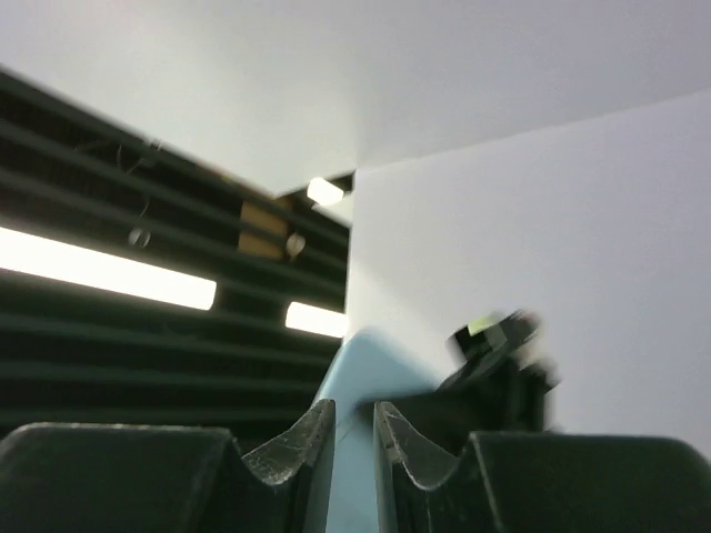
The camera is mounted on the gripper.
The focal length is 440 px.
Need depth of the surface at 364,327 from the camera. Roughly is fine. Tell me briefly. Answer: 0.89 meters, roughly.
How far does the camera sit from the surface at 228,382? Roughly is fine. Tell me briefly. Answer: I'd estimate 2.51 meters.
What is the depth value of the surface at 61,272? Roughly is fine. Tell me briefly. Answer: Approximately 2.00 meters.
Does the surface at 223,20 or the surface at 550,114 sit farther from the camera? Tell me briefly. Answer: The surface at 550,114, I'd say.
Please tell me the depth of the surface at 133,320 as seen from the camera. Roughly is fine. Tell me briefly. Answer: The surface at 133,320 sits about 2.28 meters away.
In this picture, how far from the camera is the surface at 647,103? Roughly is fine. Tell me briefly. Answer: Depth: 0.64 meters.
